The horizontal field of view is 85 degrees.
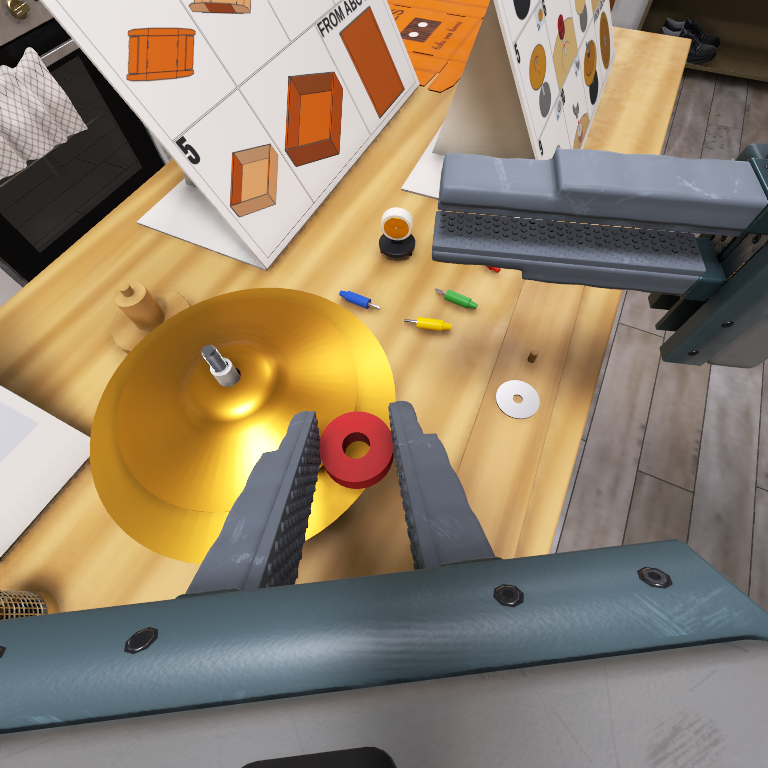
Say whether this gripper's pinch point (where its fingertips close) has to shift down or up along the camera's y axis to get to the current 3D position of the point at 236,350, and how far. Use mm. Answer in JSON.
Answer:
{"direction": "up", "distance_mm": 43}

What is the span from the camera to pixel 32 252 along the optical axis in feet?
3.853

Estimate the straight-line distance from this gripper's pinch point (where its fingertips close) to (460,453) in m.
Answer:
0.172

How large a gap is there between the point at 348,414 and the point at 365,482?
3.5cm

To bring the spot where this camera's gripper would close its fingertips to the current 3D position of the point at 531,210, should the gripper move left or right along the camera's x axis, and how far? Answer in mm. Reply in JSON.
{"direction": "right", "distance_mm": 73}

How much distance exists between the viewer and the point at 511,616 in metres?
0.063

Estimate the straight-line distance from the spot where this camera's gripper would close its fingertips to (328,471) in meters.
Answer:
0.025

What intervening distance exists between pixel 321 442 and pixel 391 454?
35mm

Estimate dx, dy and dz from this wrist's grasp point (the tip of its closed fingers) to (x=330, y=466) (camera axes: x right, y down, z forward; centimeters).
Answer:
(-1.1, 1.6, -1.1)

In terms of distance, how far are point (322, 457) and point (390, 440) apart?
33 mm

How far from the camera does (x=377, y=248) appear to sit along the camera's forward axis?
476 mm

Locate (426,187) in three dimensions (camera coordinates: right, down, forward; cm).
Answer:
(5.3, -24.7, 52.1)

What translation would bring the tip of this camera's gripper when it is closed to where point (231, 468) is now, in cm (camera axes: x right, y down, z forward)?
(-7.1, 2.5, 2.6)

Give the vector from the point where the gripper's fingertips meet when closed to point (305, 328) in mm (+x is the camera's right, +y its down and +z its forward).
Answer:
(-39, -60, 73)

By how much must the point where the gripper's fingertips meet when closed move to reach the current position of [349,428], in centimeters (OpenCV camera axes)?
(-0.3, 0.0, -0.2)

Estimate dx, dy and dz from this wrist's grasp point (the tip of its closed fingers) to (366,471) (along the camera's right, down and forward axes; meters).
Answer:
(0.006, 0.018, -0.013)

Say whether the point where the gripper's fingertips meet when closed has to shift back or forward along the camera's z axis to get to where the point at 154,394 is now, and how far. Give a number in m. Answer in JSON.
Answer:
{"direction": "forward", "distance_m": 0.050}

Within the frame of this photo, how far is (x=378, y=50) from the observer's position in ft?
1.850

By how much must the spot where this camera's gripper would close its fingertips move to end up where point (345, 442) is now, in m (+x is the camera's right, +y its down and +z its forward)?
(-0.005, 0.007, 0.000)

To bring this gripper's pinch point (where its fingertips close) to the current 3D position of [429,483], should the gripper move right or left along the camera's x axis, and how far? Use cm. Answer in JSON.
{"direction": "right", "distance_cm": 2.8}
